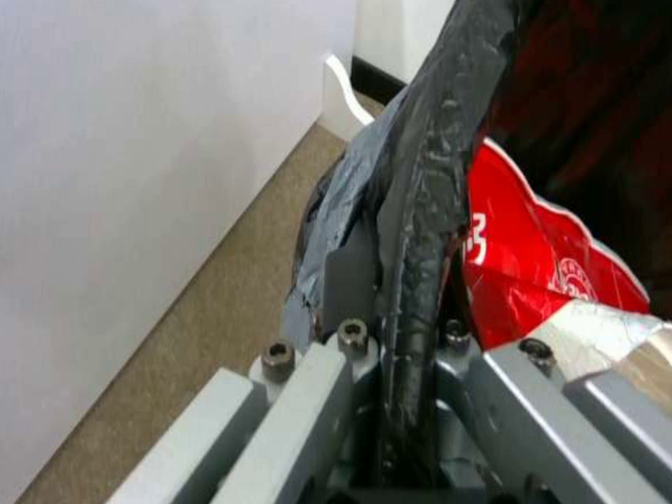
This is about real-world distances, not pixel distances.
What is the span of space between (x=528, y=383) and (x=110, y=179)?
1.239ft

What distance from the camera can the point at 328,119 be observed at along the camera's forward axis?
67.8 centimetres

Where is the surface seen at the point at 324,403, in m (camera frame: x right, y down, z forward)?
(-0.002, 0.021, 0.071)

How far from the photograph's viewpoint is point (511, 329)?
0.446 ft

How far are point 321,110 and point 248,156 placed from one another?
0.646 feet

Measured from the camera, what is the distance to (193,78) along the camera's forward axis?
0.394 metres

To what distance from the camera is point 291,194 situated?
61.5cm

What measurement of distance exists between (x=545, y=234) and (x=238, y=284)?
0.439m

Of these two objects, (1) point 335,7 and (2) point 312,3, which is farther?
(1) point 335,7

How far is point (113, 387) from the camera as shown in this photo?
0.455 m

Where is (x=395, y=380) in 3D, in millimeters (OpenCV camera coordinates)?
(13, 21, 80)

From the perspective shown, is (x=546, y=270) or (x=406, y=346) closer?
(x=406, y=346)

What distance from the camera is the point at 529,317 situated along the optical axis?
0.442 feet

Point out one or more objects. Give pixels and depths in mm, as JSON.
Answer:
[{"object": "red wrapper", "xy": [528, 260], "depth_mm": 149}]

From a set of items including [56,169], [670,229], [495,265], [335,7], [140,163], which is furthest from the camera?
[335,7]

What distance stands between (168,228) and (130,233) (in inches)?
2.00

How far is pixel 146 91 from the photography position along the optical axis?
350 mm

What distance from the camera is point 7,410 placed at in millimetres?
343
